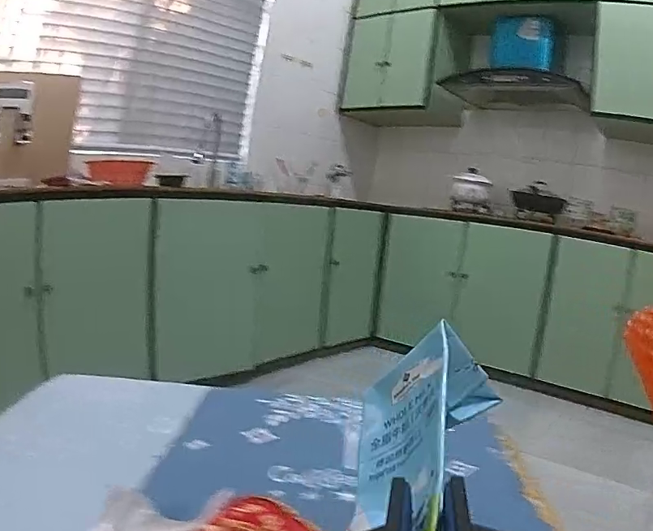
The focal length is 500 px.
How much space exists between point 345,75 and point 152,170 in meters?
1.714

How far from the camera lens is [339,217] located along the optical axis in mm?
2440

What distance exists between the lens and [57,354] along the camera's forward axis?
57.81 inches

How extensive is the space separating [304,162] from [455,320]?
1294mm

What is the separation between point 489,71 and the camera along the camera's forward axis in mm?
2389

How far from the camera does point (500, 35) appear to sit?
8.263 ft

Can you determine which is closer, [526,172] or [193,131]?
[193,131]

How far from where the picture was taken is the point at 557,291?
82.32 inches

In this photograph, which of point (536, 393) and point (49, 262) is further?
point (536, 393)

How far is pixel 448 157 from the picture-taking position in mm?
3073

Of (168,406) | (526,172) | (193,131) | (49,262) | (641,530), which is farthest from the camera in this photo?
(526,172)

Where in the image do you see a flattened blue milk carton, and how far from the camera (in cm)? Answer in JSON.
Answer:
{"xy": [415, 408], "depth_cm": 14.5}

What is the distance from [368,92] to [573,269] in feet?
5.408

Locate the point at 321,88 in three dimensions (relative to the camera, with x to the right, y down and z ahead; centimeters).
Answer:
(-6.7, -109.8, 297.5)

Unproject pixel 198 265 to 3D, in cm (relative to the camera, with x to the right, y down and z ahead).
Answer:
(-49.0, -1.3, 187.1)

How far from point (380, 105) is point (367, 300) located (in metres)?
1.179

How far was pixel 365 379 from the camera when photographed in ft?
7.155

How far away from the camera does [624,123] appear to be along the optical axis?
205.3cm
